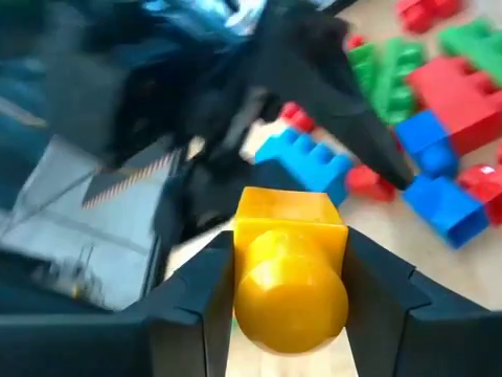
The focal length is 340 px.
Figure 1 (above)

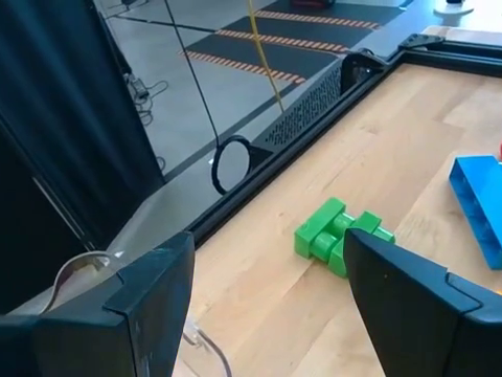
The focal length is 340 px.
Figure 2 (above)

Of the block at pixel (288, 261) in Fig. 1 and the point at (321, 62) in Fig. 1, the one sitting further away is the point at (321, 62) in Fig. 1.
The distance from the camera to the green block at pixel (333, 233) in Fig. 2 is 348 mm.
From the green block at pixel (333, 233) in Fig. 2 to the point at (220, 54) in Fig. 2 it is 3080 mm.
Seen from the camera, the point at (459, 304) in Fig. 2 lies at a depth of 62 mm.
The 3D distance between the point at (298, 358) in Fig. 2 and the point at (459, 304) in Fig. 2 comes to 254 mm.
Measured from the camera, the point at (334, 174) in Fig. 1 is 328 mm away.
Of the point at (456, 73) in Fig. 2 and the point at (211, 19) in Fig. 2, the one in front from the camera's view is the point at (456, 73) in Fig. 2.
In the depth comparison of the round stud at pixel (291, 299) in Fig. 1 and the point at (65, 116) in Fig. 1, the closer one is the round stud at pixel (291, 299) in Fig. 1.
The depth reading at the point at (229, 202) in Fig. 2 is 411 mm.
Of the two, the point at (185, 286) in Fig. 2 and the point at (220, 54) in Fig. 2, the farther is the point at (220, 54) in Fig. 2.
